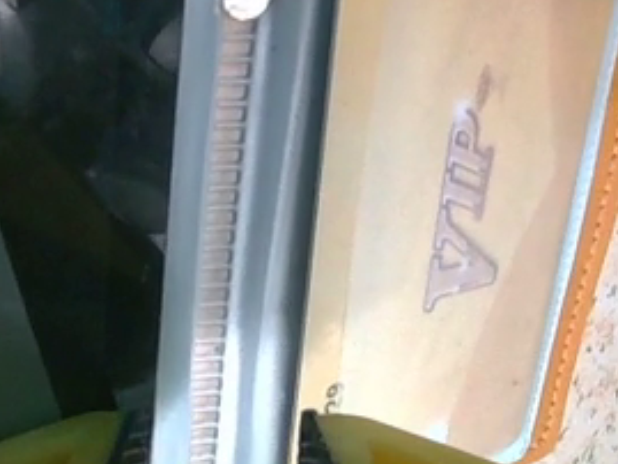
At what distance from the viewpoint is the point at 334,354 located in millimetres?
117

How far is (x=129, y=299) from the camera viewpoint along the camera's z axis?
0.305 ft

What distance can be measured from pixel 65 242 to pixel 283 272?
3.1cm

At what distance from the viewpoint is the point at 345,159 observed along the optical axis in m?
0.10

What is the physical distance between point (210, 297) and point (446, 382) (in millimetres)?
50

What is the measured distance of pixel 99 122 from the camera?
0.269 ft

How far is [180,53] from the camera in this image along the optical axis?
86 mm

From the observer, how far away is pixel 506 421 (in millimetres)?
156

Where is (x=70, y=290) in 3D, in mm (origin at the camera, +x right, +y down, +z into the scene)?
(-23, 6, 87)

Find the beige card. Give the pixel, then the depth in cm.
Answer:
[451, 40], 10.9 cm

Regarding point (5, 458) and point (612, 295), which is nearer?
point (5, 458)

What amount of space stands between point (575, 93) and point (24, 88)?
0.278ft

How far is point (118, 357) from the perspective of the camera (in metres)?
0.09

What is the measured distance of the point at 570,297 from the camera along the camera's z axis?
15.5cm

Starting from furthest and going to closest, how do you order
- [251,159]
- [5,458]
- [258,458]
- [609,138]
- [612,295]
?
[612,295], [609,138], [258,458], [251,159], [5,458]

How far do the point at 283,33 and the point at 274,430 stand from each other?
0.05m

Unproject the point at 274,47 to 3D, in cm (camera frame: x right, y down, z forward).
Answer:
(-0.4, -2.0, 9.4)

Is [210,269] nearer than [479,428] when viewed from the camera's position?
Yes
